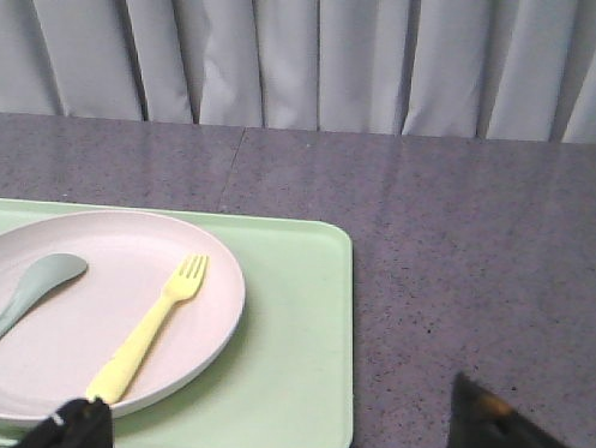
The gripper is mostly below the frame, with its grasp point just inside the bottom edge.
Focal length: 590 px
[request] On which side, left or right, of the fingers is the fork?
[reply] left
[request] How far are the fingers' ends from the grey-green spoon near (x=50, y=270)?
[reply] approximately 38.5 cm
[request] How far off are the gripper fingertips from the plate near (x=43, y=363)?
[reply] approximately 32.3 cm
[request] Need the left-right offset of the green tray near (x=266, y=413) wrt the fingertips.
[reply] 0.3 cm left
